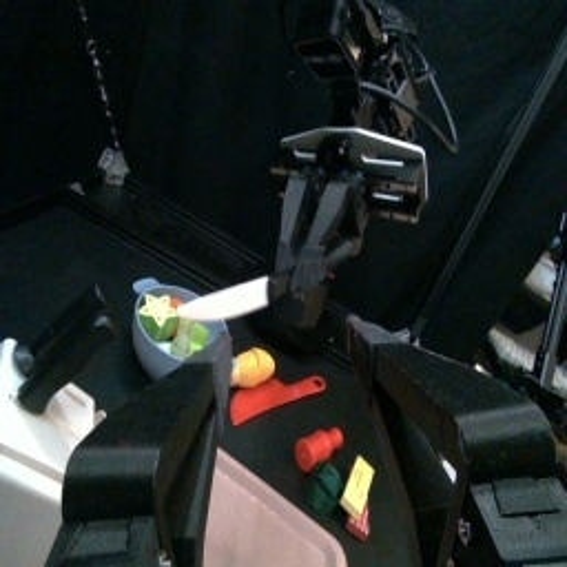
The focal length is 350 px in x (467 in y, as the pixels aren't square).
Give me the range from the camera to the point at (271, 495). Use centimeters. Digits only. 36.9
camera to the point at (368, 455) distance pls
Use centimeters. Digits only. 50.7
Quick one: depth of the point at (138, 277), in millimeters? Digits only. 546
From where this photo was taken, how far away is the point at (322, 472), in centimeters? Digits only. 41.9
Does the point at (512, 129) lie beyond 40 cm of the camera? yes
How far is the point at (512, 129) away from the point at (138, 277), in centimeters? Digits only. 75.7
